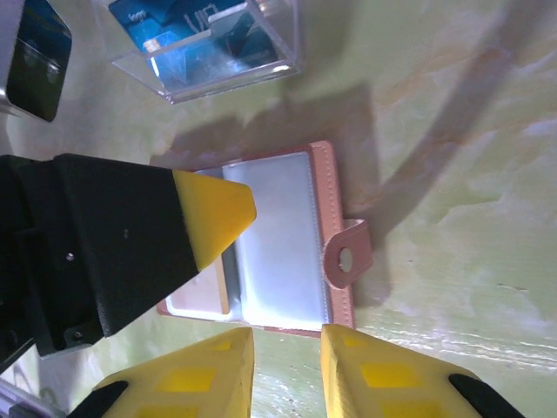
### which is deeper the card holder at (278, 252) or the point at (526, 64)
Comparing the card holder at (278, 252) with the point at (526, 64), the object at greater depth is the card holder at (278, 252).

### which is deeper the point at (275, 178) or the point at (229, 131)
Comparing the point at (275, 178) with the point at (229, 131), the object at greater depth is the point at (229, 131).

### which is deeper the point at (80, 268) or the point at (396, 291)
Comparing the point at (80, 268) with the point at (396, 291), the object at greater depth is the point at (396, 291).

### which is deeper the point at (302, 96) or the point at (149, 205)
Comparing the point at (302, 96) with the point at (149, 205), the object at greater depth is the point at (302, 96).

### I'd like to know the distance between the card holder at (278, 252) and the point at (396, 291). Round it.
In the real scene, the card holder at (278, 252) and the point at (396, 291) are separated by 6 cm, point to point.

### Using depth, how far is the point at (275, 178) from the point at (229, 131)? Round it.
The distance of the point at (275, 178) from the point at (229, 131) is about 5 cm.

